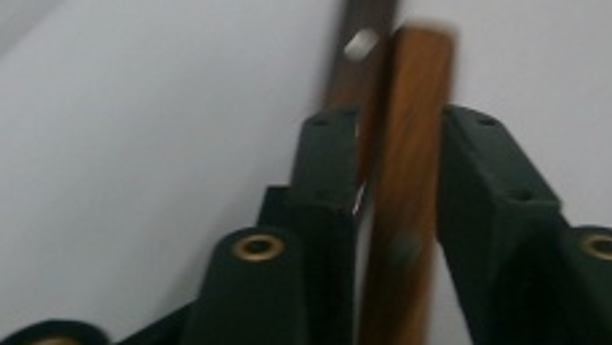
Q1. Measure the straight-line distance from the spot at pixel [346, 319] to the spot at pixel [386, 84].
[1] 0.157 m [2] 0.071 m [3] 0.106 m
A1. [2]

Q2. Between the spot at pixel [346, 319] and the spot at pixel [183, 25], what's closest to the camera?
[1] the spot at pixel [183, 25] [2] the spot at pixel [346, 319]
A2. [2]

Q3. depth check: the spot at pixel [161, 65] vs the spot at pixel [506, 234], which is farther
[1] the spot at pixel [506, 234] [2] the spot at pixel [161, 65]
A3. [2]

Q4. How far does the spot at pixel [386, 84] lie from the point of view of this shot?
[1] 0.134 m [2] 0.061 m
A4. [1]

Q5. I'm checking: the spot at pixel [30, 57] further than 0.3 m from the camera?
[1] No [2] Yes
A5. [1]

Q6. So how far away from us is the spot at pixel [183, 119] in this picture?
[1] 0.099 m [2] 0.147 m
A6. [2]

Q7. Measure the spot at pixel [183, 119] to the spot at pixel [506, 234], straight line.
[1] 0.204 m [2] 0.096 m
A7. [2]

